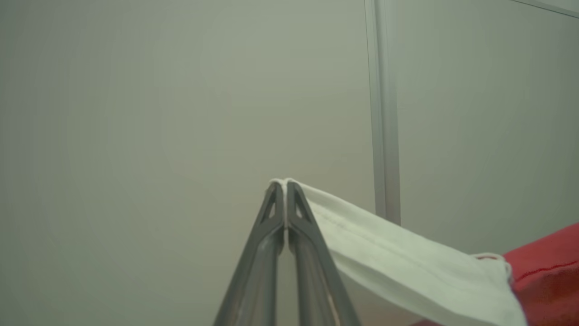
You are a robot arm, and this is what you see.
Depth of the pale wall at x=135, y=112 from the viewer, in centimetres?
36.1 centimetres.

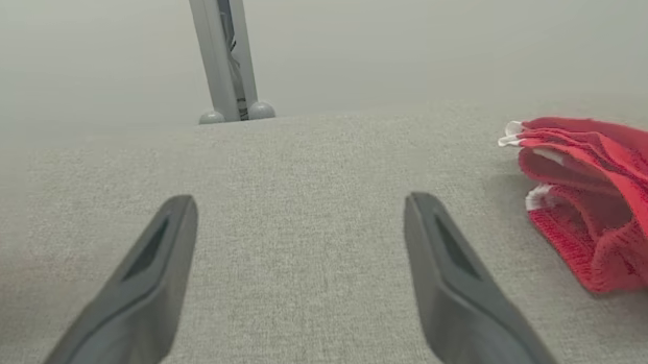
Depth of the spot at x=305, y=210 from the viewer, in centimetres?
32.6 centimetres.

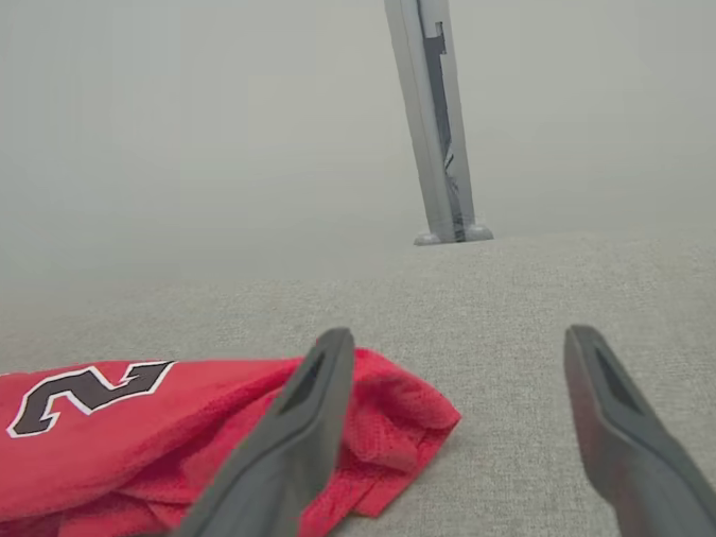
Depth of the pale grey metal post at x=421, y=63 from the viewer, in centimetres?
64.8 centimetres.

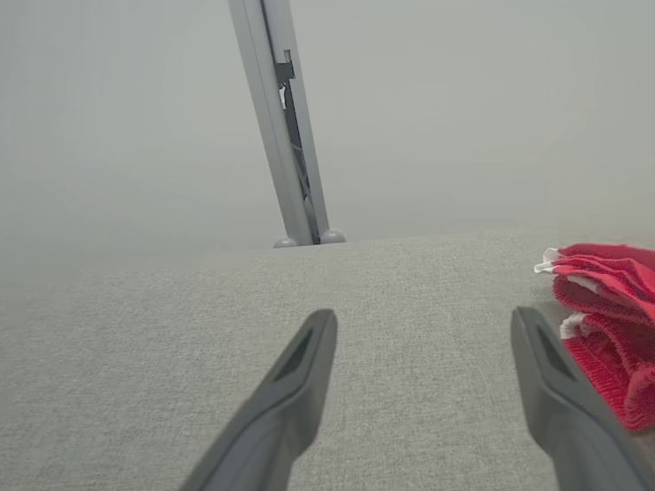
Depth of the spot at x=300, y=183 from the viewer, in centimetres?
70.2 centimetres.

